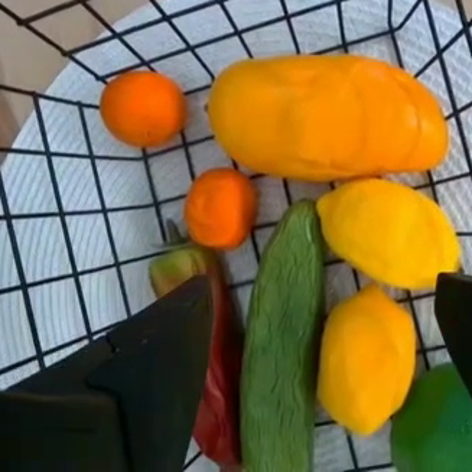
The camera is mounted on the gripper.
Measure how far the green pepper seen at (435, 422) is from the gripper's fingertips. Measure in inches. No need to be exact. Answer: About 6 in.
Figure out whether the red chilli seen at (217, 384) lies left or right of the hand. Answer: Left.
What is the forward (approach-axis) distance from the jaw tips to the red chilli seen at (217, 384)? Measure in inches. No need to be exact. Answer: About 4 in.
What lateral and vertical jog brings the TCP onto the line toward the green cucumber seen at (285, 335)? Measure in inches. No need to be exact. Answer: 0 in to the left; 3 in down.
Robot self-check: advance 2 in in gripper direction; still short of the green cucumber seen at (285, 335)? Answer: Yep.
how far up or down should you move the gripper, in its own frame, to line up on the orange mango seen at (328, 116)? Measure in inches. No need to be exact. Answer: 1 in up.
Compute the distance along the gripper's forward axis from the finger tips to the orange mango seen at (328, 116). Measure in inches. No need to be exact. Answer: About 4 in.
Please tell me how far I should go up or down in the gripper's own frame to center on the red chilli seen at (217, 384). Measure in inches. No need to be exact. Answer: 4 in down.
